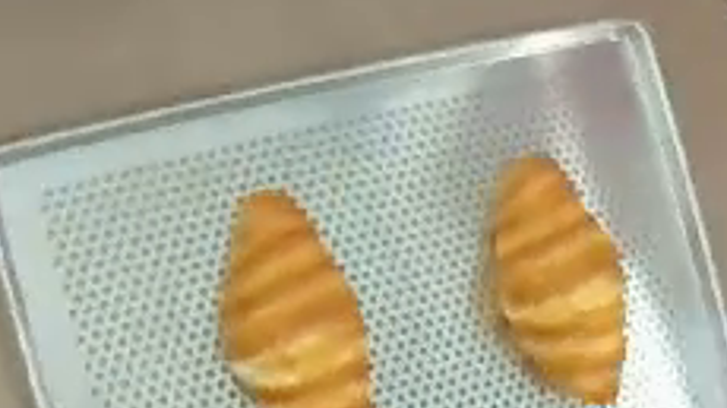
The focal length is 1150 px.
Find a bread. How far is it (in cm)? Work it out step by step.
Pixel: (295, 340)
Endpoints: (222, 342), (363, 322)
Apparent size = √((363 - 222)² + (342 - 322)²) = 142 px
Real size ≈ 7.1 cm
Depth = focal length × real size / apparent size = 1150 × 7.1 / 142 = 57.5 cm
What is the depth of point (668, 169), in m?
0.691
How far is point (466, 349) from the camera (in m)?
0.642
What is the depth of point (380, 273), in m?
0.627
